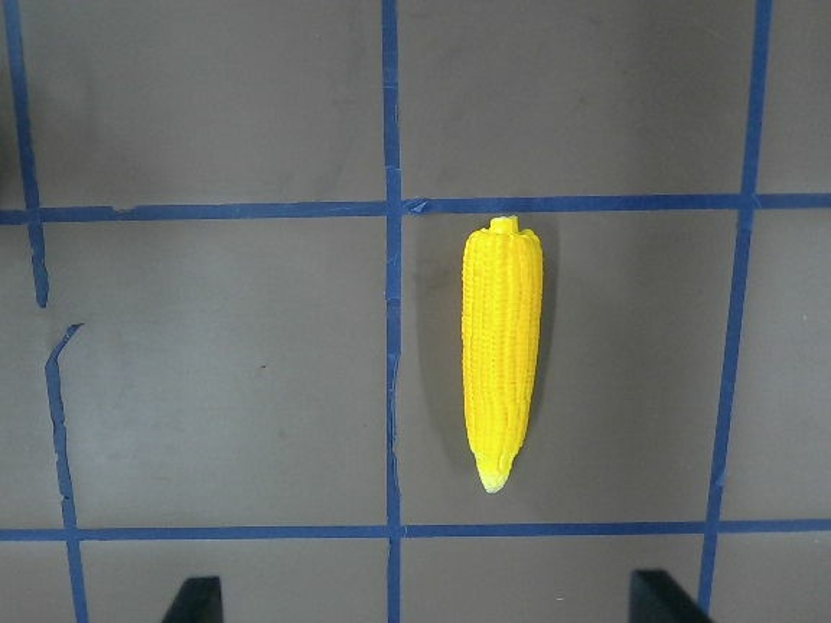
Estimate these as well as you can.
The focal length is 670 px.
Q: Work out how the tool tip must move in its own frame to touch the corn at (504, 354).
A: Right: 6.9 cm / up: 2.7 cm / forward: 26.7 cm.
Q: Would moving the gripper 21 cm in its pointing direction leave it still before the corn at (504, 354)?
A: Yes.
